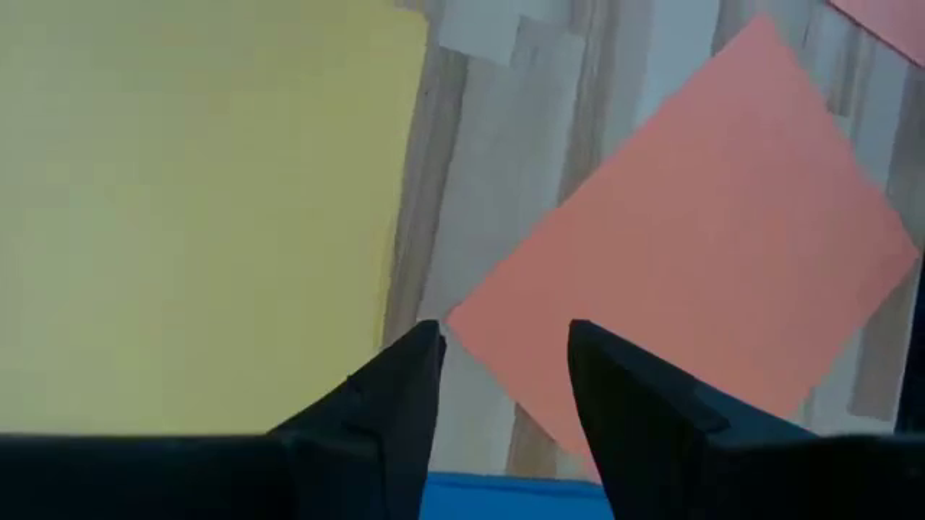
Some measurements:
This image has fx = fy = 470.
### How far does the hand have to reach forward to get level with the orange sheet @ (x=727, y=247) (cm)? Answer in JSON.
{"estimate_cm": 21.6}

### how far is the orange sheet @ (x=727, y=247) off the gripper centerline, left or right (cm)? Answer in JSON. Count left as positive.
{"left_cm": -17.3}

